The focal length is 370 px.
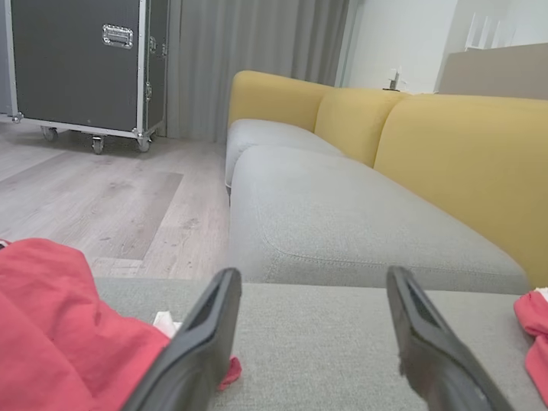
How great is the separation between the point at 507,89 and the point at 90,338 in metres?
1.548

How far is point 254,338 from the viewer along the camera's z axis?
0.299 m

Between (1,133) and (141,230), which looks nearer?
(141,230)

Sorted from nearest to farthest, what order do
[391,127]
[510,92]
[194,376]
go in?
[194,376] → [510,92] → [391,127]

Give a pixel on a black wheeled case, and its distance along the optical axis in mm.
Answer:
[82,41], 2273 mm

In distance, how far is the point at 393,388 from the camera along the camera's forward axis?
25.2 cm

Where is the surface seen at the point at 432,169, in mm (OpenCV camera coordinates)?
(512, -118, 1180)

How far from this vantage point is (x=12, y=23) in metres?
2.189

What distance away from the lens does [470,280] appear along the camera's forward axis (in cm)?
65.6

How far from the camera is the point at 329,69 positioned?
11.566ft

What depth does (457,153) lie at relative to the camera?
3.484ft

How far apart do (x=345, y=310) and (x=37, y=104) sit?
2.532m

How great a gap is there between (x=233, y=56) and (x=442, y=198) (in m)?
2.765

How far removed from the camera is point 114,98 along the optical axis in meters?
2.380

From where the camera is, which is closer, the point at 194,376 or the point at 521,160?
the point at 194,376

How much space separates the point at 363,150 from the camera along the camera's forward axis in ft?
5.738

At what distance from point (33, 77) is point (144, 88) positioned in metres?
0.594

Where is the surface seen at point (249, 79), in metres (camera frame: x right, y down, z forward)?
(-0.159, -0.855, 2.707)
